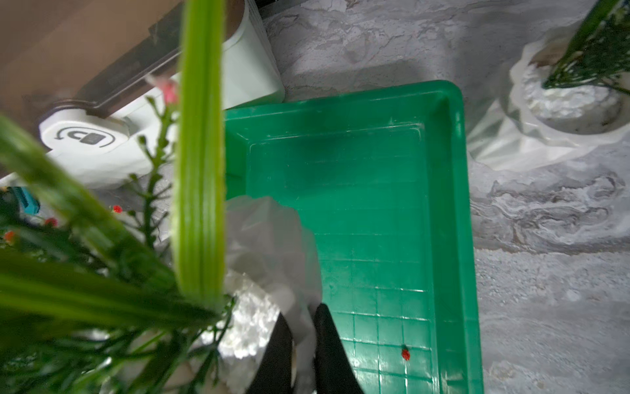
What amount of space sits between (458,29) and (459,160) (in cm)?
16.9

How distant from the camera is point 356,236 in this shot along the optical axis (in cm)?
25.4

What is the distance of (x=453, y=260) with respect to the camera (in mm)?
186

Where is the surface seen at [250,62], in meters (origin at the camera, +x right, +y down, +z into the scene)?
(-0.050, -0.109, 0.196)

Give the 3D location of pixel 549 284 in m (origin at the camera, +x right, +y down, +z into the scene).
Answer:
(0.236, 0.082, 0.213)

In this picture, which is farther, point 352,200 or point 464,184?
point 352,200

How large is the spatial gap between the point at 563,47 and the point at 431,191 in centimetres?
12.9

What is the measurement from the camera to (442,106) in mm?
198

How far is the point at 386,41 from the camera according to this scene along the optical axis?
0.266 metres

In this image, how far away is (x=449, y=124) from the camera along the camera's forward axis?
18.9 centimetres

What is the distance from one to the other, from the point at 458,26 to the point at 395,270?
26.6 cm

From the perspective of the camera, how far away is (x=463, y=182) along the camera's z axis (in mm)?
179

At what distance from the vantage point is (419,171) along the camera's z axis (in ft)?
0.796

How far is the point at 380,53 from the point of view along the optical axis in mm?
266

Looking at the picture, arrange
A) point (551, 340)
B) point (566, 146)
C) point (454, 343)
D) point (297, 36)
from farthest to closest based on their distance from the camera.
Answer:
point (297, 36) → point (551, 340) → point (454, 343) → point (566, 146)

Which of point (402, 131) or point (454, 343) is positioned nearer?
point (454, 343)

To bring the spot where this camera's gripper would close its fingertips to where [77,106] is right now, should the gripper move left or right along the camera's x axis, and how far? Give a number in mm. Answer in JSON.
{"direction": "left", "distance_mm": 173}

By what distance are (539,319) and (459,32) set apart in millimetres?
290

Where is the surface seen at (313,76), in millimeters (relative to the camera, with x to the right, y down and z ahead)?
(9, -140, 284)

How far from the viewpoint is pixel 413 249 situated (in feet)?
0.781

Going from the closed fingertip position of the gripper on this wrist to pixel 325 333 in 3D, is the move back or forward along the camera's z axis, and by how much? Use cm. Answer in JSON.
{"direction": "back", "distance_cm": 2.0}

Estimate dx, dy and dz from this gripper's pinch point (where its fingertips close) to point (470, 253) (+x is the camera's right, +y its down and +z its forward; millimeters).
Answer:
(130, -6, 81)

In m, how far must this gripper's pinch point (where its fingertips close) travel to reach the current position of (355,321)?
0.182

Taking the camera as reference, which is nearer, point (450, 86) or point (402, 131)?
point (450, 86)

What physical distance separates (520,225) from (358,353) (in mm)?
210

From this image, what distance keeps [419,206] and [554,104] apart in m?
0.125

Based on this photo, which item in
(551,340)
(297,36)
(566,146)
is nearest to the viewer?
(566,146)
